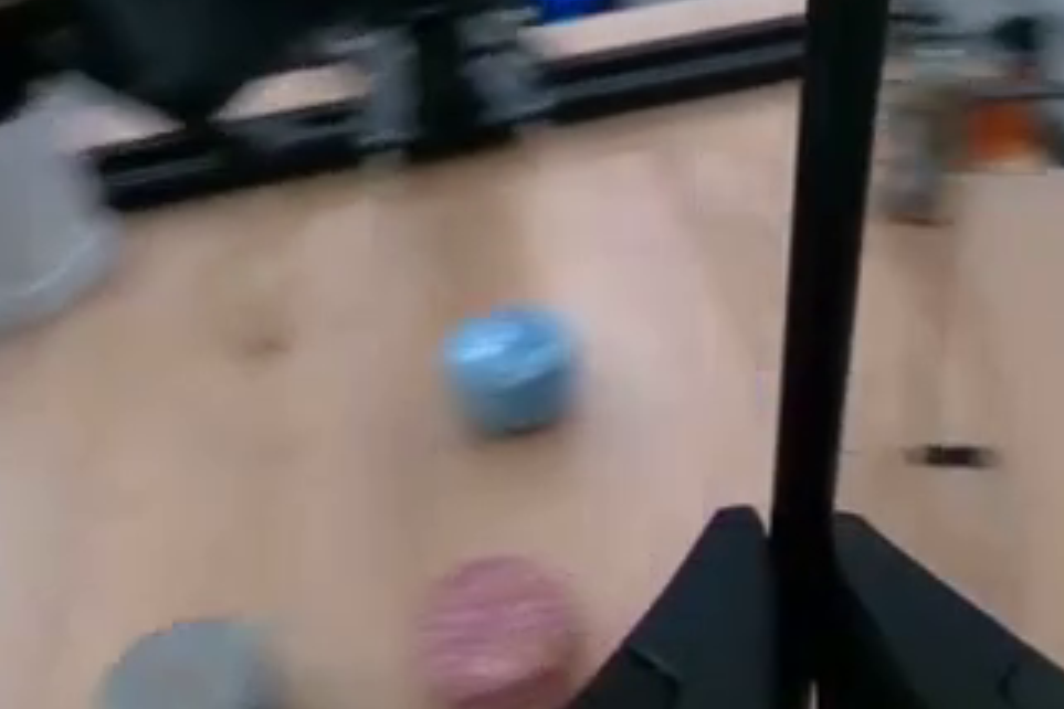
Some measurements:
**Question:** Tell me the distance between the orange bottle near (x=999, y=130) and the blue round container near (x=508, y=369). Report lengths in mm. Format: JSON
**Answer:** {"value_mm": 301}

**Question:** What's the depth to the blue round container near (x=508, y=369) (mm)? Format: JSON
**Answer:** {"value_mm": 509}

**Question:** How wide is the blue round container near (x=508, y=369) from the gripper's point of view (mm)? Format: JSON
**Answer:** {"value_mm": 61}

